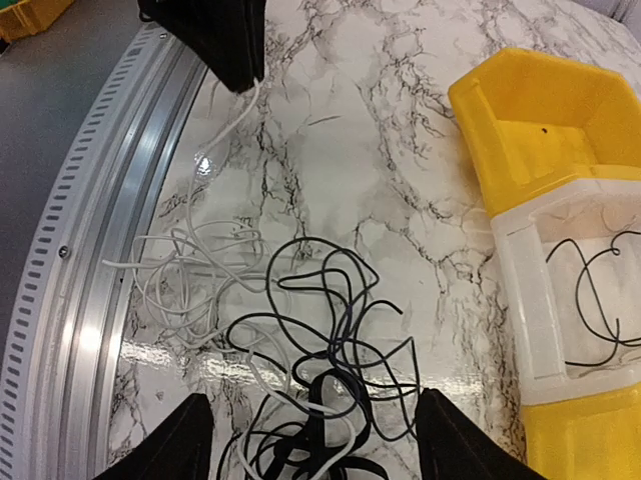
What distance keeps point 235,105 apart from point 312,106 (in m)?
0.07

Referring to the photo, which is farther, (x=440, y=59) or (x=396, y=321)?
(x=440, y=59)

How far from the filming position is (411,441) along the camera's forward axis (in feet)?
0.58

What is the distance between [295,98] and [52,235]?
24.7 cm

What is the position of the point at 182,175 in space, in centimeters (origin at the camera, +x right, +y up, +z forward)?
(-10.2, 4.9, 25.6)

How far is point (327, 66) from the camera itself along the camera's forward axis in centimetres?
30.2

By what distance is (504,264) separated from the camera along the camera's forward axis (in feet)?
0.63

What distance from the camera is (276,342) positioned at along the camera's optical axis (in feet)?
0.67

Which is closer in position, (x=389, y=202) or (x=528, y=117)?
(x=389, y=202)

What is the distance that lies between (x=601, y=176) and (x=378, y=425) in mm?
204

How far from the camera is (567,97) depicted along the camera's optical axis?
0.23m

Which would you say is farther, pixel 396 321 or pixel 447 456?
pixel 396 321

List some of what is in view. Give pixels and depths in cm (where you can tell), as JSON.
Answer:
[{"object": "ribbed aluminium rail", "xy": [90, 300], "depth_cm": 21.9}, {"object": "pale whitish cord", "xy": [233, 128]}]

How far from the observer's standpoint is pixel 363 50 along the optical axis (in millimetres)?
313

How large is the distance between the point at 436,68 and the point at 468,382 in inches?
11.19

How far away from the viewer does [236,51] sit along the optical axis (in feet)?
0.41

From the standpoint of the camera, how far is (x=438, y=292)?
21.4 cm

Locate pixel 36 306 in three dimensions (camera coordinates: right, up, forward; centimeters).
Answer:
(-22.7, -5.7, 21.7)
